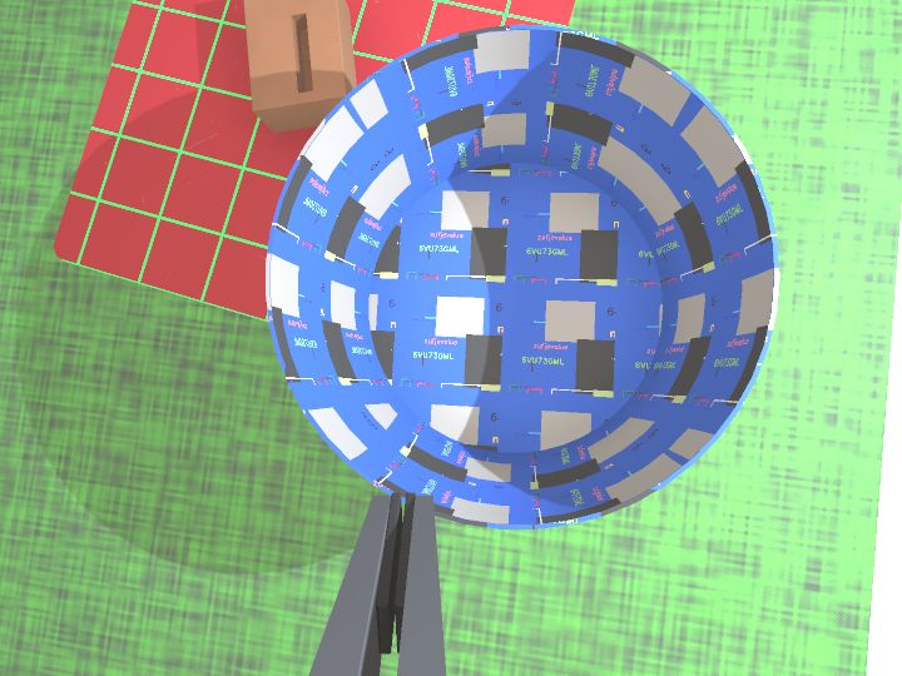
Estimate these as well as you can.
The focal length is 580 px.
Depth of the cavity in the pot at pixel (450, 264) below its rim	0.118 m
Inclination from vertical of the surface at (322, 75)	90 degrees
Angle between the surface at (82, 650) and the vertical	90 degrees
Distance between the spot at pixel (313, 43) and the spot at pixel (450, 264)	0.159 m
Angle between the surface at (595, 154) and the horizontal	79 degrees
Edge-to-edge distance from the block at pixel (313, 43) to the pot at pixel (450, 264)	0.059 m
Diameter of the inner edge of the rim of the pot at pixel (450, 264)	0.212 m
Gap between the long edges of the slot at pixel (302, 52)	0.010 m
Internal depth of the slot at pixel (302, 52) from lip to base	0.015 m
